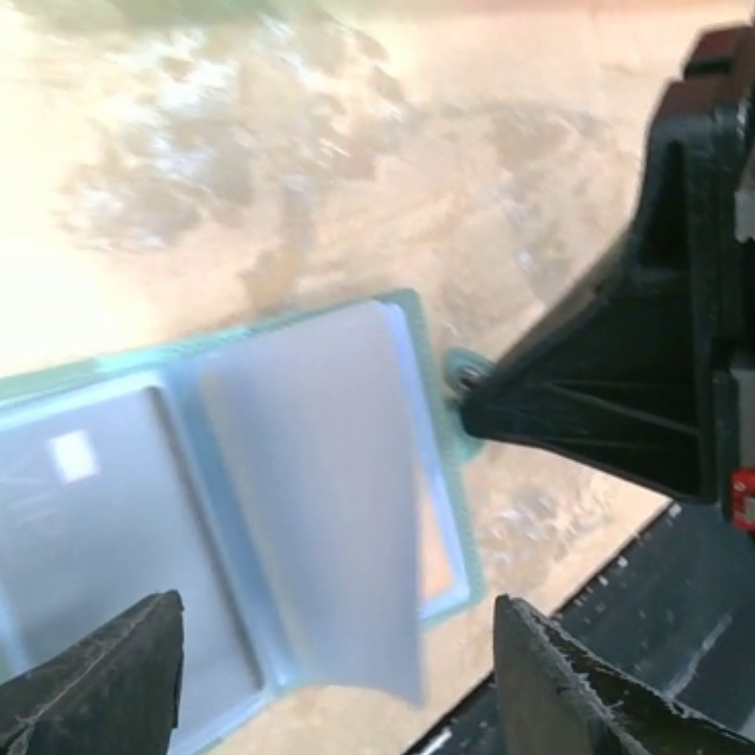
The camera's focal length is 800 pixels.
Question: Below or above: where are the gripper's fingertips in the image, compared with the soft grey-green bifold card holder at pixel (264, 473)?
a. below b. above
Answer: a

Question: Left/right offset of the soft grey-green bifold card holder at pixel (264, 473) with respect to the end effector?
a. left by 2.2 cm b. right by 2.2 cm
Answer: a

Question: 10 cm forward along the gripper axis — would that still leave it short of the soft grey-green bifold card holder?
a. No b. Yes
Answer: a

